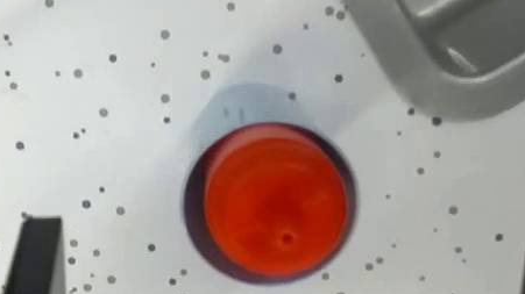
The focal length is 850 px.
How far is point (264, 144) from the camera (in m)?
0.20
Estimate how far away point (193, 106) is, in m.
0.28
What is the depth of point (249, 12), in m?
0.28
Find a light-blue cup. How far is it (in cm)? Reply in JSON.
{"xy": [249, 104], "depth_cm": 28.1}
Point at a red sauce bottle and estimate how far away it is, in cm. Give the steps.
Location: (277, 200)
Edge pixels: (271, 123), (271, 282)
Size in the image = 282 - 123 = 159 px
Actual size ~ 3.9 cm
Distance = focal length * actual size / size in the image = 850 * 3.9 / 159 = 20.8 cm
